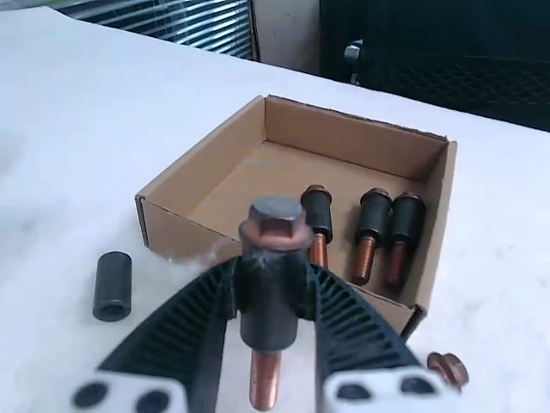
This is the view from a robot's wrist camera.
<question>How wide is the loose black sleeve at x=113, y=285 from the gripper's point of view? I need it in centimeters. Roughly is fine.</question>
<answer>2</answer>
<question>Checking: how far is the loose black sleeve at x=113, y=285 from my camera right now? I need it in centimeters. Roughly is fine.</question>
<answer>20</answer>
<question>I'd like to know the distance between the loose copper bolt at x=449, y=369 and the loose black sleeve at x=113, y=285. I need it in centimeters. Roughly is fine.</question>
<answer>17</answer>
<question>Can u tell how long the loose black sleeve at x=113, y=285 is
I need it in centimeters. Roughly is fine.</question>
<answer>4</answer>
